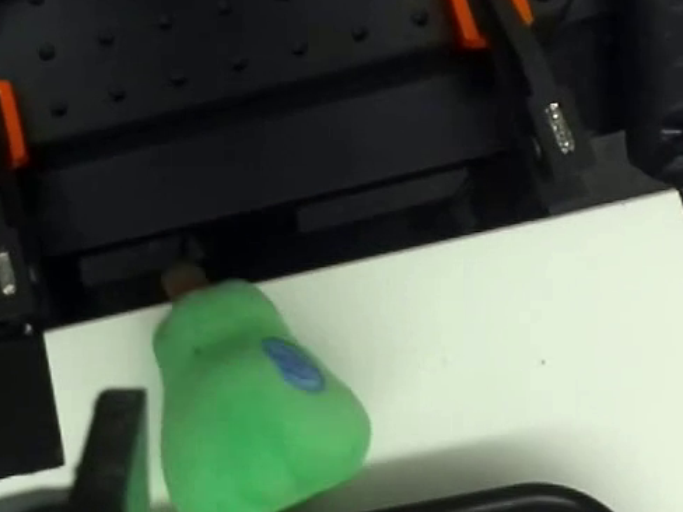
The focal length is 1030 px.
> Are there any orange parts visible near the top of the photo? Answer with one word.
Yes
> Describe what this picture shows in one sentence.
A green pear-shaped plush toy with a blue oval patch lies on a white surface beside black equipment with orange parts.
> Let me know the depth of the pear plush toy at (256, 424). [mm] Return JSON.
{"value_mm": 300}
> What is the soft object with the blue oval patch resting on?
The green pear-shaped plush toy is resting on a white surface.
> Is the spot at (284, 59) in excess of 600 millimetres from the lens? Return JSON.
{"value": false}
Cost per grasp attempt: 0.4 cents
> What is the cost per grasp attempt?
0.4 cents
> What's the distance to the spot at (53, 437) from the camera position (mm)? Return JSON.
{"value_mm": 368}
